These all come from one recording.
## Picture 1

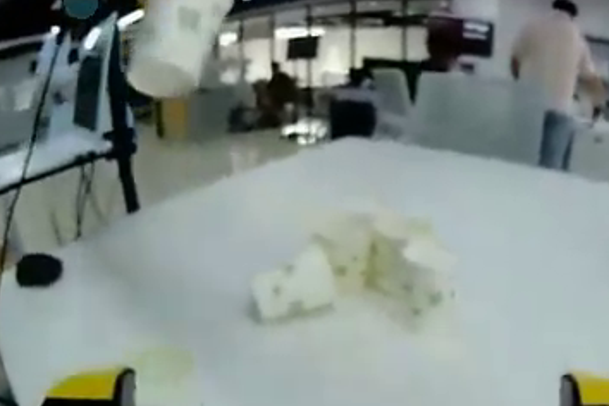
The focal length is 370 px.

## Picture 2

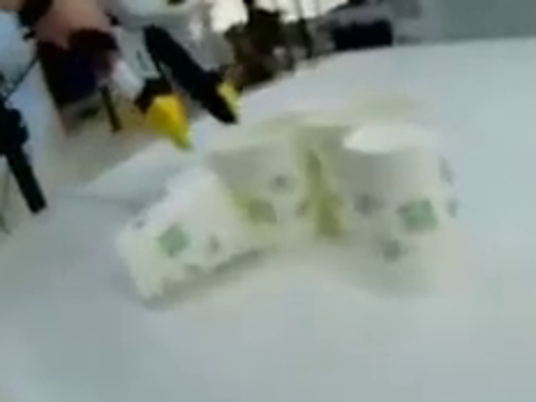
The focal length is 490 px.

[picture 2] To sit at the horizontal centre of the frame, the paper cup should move left.
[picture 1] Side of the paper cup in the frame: left.
